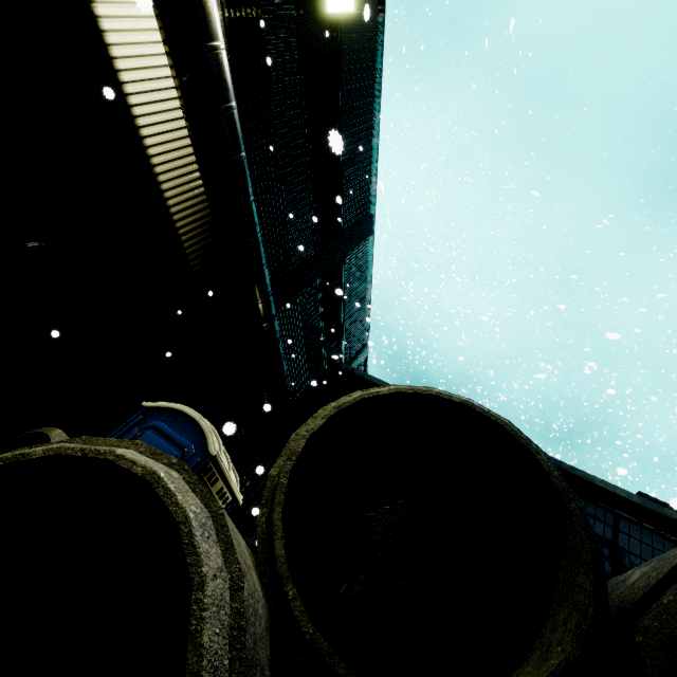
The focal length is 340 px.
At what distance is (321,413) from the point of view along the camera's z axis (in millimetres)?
2746

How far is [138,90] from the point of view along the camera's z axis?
6098mm

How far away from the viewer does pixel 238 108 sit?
7910mm

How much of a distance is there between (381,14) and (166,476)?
47.7 feet

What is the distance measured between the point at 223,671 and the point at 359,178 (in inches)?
570

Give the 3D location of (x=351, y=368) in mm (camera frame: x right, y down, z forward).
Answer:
(405, 924, 10375)

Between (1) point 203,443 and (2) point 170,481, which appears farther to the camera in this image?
(1) point 203,443

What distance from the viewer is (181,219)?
7688 mm

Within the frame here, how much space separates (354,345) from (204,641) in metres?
18.4

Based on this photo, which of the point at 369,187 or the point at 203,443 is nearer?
the point at 203,443

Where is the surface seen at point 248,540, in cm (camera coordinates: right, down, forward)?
(-193, 430, 723)

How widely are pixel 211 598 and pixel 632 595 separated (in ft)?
7.72

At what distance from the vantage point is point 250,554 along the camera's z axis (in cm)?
194

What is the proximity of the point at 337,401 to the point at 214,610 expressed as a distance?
1.71m

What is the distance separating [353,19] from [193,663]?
45.6 feet

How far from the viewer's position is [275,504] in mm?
2119

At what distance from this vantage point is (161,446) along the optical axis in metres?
4.48

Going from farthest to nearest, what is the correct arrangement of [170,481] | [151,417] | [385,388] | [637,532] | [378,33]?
1. [378,33]
2. [637,532]
3. [151,417]
4. [385,388]
5. [170,481]

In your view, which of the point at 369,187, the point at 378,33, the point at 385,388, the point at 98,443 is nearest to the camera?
the point at 98,443

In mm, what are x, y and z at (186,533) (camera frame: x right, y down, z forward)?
(-633, 814, 1411)

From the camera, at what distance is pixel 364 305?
18.6m

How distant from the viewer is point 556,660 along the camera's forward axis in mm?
1609

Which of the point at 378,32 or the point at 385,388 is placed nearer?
the point at 385,388
